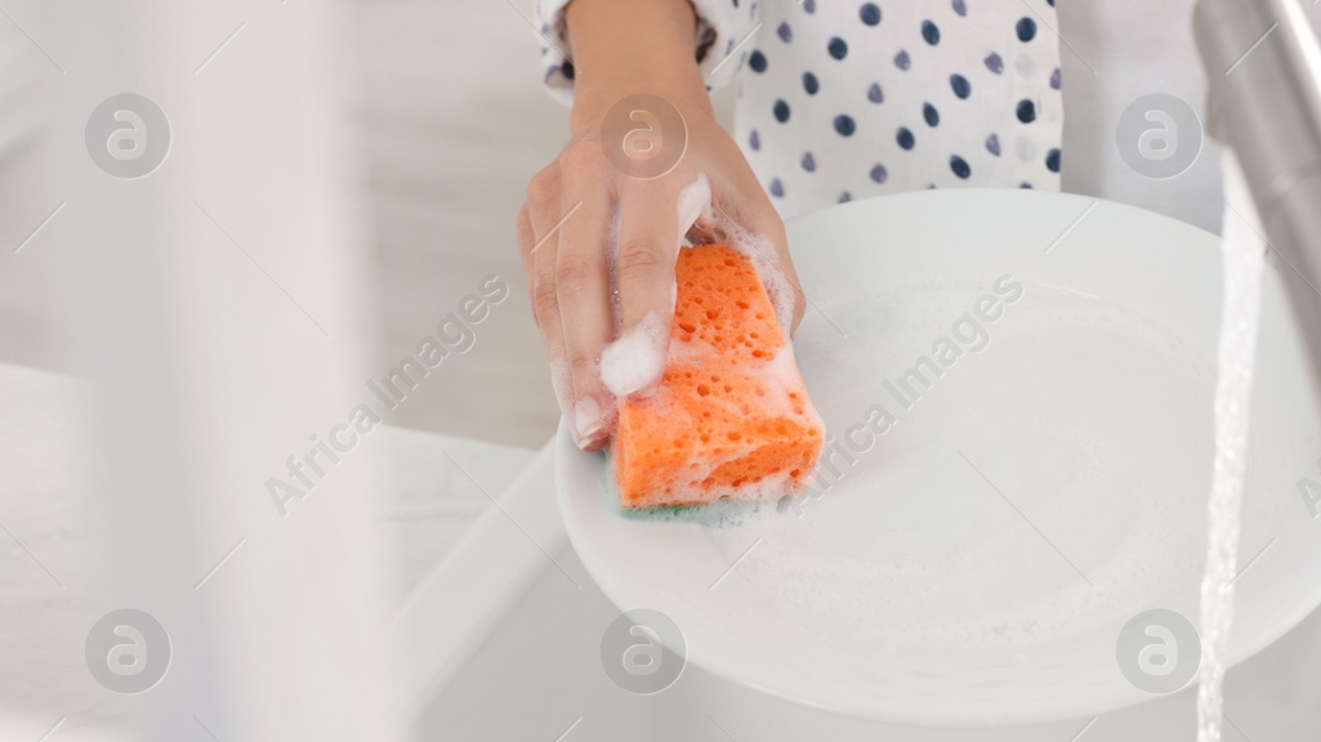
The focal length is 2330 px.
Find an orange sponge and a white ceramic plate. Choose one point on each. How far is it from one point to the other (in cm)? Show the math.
Orange sponge: pixel (717, 398), depth ~ 82.6 cm
White ceramic plate: pixel (985, 469), depth ~ 86.5 cm
Difference across the image ~ 10.0 cm
Depth difference = 86.5 - 82.6 = 3.9 cm
Total distance = sqrt(difference across the image**2 + depth difference**2) = sqrt(10.0**2 + 3.9**2) = 10.7 cm
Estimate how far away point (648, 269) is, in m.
0.86
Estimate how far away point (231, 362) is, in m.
0.40
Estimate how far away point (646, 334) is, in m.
0.85
